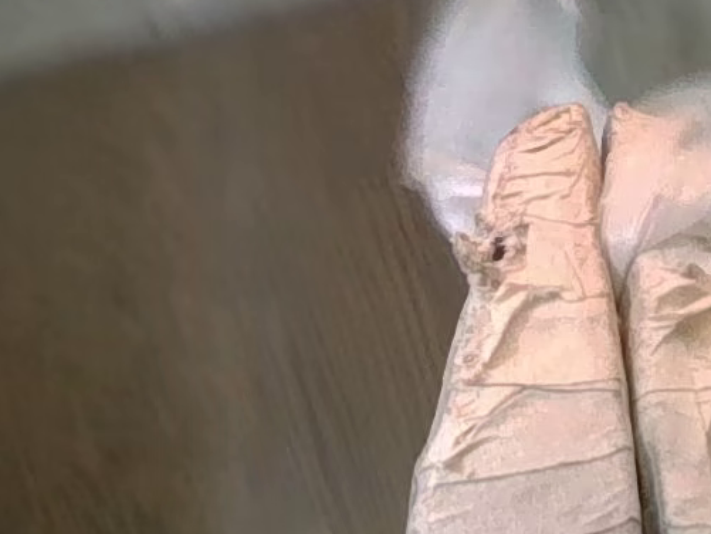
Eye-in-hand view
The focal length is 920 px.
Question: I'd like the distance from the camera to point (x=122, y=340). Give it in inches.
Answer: 26.9 inches.

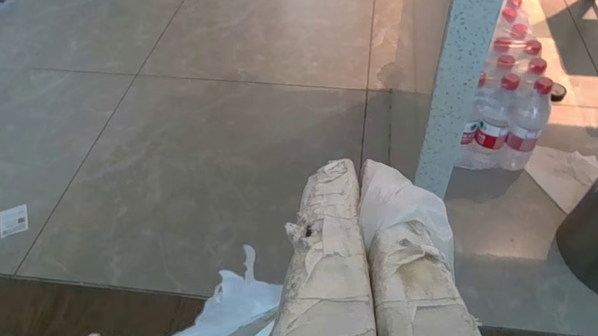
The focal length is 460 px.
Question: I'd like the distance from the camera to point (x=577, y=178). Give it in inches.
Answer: 38.1 inches.

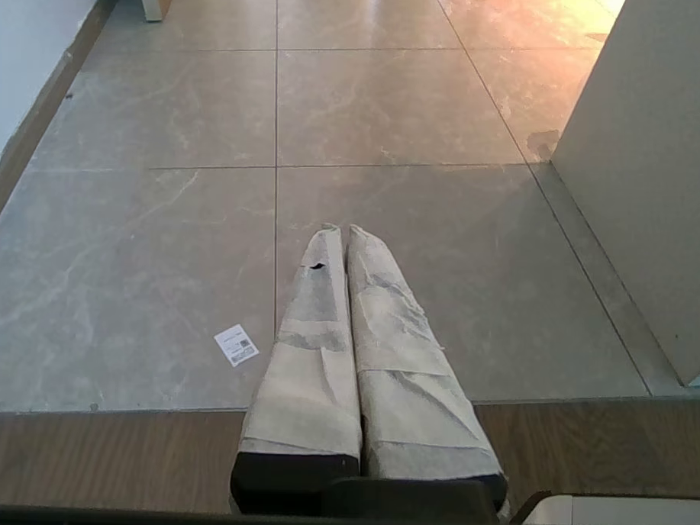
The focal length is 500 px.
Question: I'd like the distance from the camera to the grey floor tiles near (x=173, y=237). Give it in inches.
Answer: 40.0 inches.

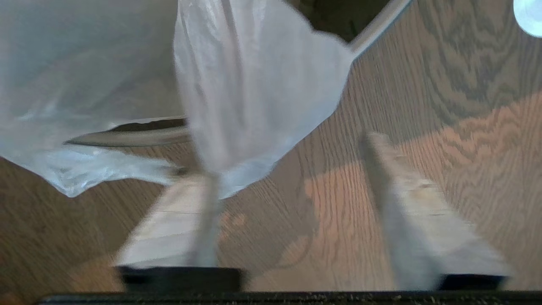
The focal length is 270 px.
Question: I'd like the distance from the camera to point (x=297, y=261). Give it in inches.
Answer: 21.5 inches.

